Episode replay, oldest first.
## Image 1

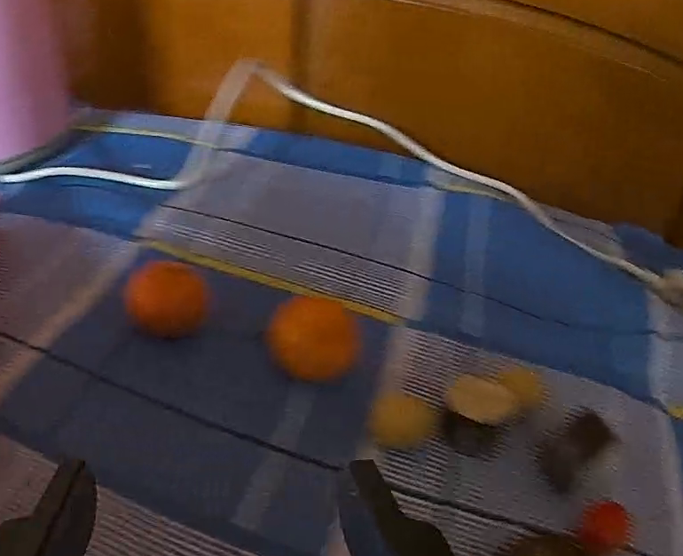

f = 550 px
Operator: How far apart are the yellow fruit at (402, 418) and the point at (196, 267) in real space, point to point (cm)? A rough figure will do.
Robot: 16
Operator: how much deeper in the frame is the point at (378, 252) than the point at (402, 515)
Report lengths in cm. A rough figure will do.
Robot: 27
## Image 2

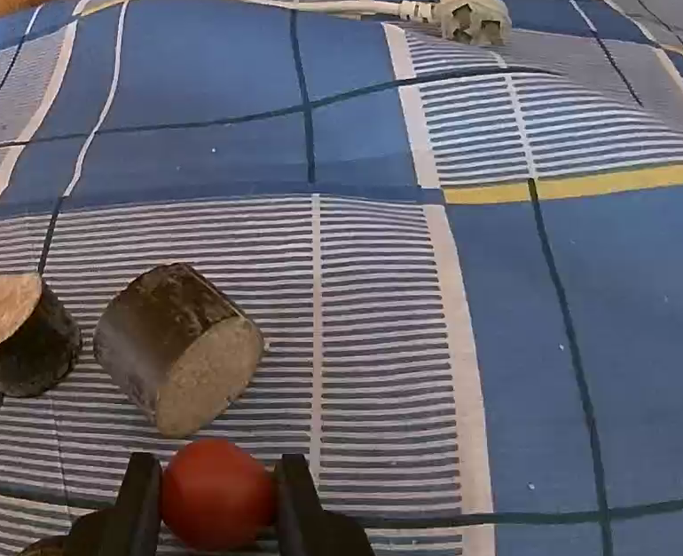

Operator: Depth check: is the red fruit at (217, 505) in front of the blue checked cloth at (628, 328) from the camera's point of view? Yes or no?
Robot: yes
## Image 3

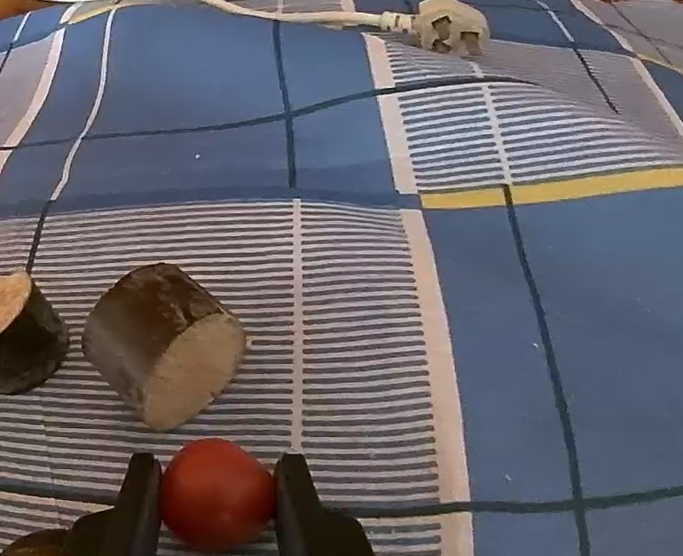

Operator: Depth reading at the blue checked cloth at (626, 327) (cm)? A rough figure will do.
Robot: 16
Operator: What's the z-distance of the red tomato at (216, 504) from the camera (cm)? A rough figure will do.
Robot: 10
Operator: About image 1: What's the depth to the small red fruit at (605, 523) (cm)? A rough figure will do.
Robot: 20
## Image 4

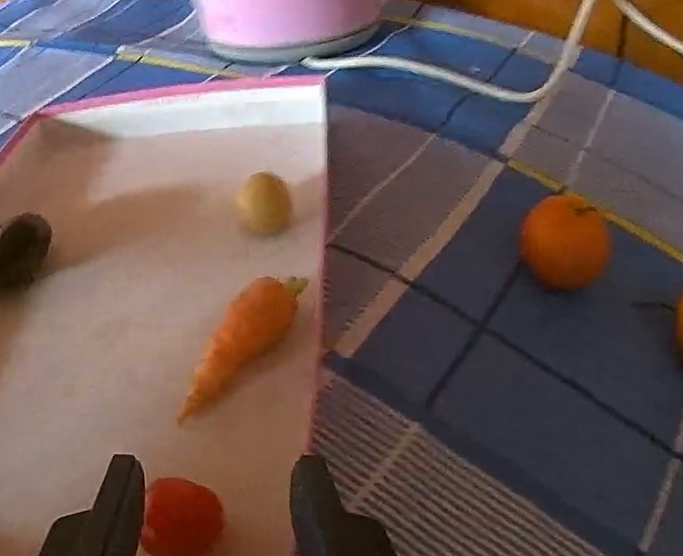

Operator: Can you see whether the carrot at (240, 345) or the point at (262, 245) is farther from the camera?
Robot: point at (262, 245)
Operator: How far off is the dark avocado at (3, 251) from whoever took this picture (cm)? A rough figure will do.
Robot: 21
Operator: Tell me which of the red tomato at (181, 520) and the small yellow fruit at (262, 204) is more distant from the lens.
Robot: small yellow fruit
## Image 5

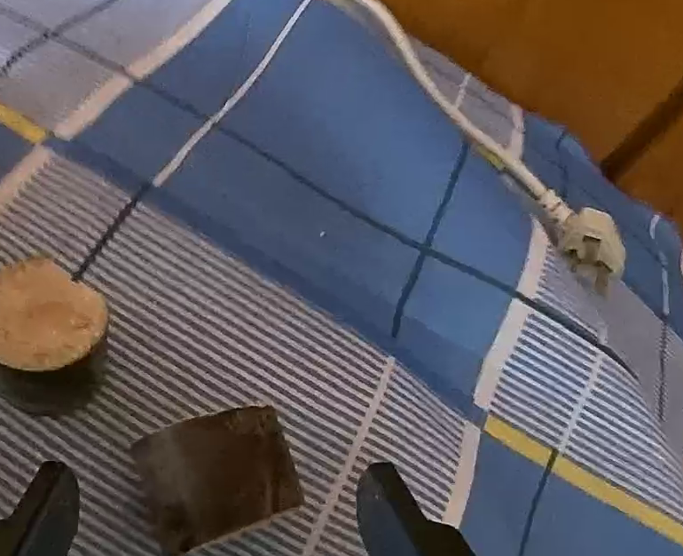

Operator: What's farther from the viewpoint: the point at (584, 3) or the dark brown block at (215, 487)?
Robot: point at (584, 3)
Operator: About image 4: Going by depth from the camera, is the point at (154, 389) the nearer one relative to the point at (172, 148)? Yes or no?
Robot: yes
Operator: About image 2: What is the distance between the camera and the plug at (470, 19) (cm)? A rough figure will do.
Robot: 24
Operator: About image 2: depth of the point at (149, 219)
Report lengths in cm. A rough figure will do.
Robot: 18
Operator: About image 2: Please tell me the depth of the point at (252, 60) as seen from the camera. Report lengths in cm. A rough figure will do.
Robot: 22
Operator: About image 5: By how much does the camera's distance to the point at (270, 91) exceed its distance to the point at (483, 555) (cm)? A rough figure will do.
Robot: 6
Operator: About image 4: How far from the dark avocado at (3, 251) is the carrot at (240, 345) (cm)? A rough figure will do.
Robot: 12
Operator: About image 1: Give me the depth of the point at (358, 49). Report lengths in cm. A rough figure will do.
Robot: 46
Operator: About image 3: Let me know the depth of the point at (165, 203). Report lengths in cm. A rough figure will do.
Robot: 19
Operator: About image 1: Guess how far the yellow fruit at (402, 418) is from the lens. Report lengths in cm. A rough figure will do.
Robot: 23
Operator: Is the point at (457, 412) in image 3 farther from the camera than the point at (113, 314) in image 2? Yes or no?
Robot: yes
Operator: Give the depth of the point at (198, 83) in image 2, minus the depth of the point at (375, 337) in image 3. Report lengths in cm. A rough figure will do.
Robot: 7
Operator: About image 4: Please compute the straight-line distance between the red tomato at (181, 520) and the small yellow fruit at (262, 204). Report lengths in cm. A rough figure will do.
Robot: 14
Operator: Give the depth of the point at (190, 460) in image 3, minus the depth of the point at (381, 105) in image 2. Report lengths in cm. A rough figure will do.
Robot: -9
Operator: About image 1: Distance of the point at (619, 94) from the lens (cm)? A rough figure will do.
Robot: 42
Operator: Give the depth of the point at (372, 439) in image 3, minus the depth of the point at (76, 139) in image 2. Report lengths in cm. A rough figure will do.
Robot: -8
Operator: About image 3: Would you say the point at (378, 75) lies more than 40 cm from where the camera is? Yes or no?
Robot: no
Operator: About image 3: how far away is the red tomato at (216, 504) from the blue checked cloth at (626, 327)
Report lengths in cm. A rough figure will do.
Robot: 14
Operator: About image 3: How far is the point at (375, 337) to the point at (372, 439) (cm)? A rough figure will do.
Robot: 3
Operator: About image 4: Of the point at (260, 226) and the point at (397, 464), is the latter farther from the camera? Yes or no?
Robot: no
